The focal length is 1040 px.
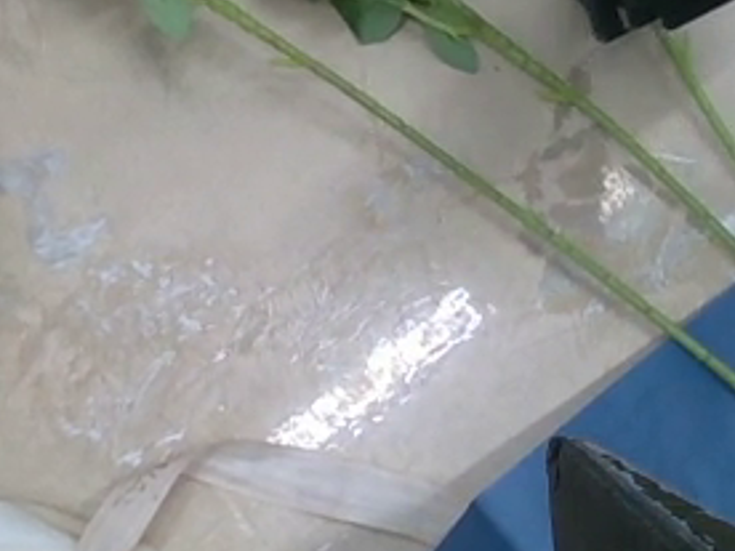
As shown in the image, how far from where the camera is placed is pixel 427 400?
1.403 feet

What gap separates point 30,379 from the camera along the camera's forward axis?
417 mm

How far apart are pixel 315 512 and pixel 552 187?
17.3cm

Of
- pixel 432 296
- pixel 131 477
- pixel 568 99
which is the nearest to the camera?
pixel 131 477

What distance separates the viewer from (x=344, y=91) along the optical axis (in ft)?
1.458

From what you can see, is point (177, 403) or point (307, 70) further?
point (307, 70)

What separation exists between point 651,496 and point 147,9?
361 mm

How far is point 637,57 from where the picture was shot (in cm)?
48.0

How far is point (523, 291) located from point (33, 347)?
8.11 inches

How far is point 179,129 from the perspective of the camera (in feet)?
1.488

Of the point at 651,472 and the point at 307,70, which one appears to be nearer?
the point at 651,472

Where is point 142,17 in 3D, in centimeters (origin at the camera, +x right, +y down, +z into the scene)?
(-10.3, -11.8, 46.8)

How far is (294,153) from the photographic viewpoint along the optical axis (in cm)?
45.5

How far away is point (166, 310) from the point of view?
1.411 feet

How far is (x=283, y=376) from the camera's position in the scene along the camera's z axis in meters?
0.426

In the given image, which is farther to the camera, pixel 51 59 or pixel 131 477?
pixel 51 59

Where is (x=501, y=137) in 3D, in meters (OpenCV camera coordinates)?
(0.059, -0.061, 0.464)

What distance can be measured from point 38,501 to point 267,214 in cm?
15.1

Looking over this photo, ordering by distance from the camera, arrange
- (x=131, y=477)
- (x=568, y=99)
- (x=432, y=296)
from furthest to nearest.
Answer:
(x=568, y=99), (x=432, y=296), (x=131, y=477)

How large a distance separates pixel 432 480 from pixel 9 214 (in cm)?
21.0

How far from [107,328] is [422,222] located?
141 mm

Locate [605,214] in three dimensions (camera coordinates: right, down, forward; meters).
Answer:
(0.102, -0.026, 0.457)

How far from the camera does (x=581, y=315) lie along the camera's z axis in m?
0.443
